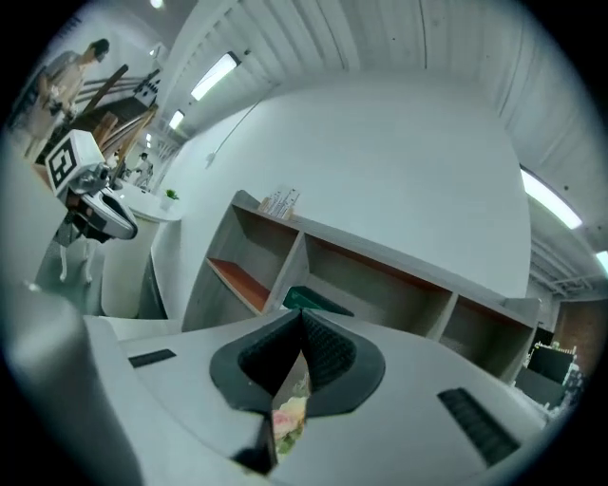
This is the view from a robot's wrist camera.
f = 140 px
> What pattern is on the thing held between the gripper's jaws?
It has a floral pattern with pink and yellowish flowers and green leaves.
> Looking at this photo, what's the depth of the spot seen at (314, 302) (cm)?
30.5 cm
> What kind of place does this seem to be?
an indoor workshop or lab
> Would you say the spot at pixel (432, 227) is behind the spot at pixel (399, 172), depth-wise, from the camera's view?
No
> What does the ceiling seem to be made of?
ridged metal sheets
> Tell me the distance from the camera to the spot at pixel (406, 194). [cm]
36.5 cm
